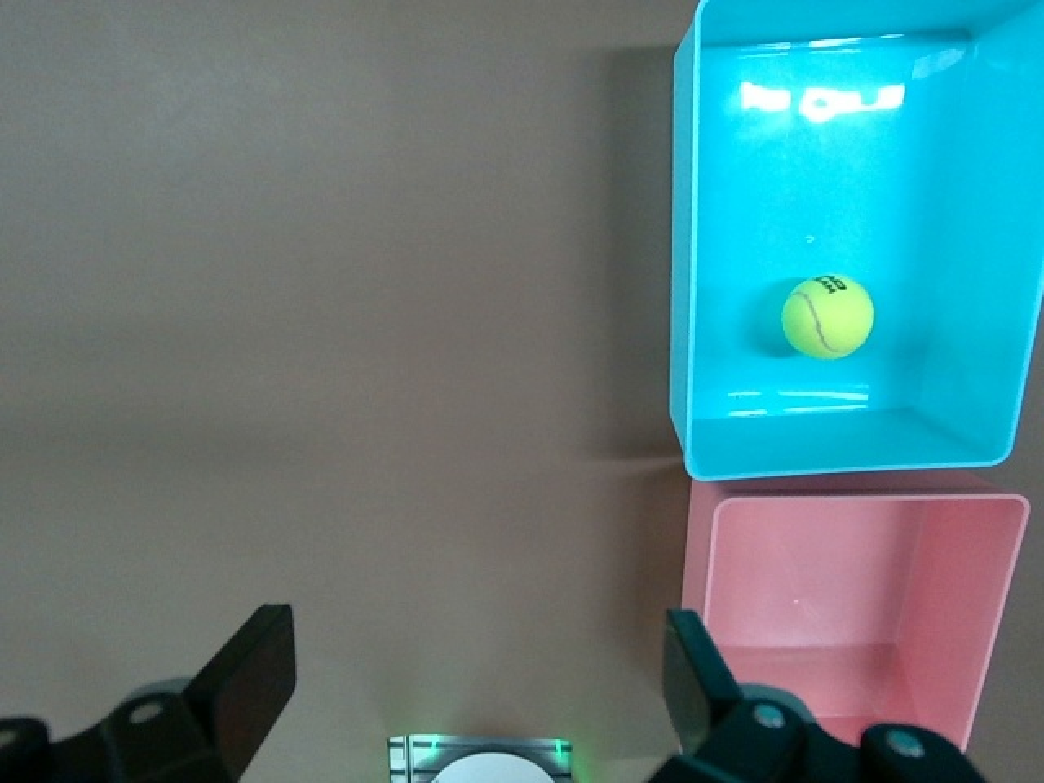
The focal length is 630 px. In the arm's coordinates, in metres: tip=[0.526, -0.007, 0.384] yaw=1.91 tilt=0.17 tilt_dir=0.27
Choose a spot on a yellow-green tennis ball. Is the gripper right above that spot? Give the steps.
Yellow-green tennis ball: pixel (827, 314)
Where the gripper would land: (513, 338)
Error right in the picture ≈ 0.236 m
Error up in the picture ≈ 0.029 m
Picture right, in the arm's axes = (cos(yaw), sin(yaw)) = (cos(1.91), sin(1.91)) = (-0.333, 0.943)
Picture up, in the arm's axes = (-sin(yaw), cos(yaw)) = (-0.943, -0.333)
Move = error right · picture right + error up · picture up = 0.236 · (-0.333, 0.943) + 0.029 · (-0.943, -0.333) = (-0.106, 0.213) m
Target = tip + move = (0.526, -0.007) + (-0.106, 0.213) = (0.420, 0.206) m
Distance to move = √((-0.106)² + 0.213²) = 0.238 m
Lined up (within 0.02 m)? 0.238 ≥ 0.02, so no
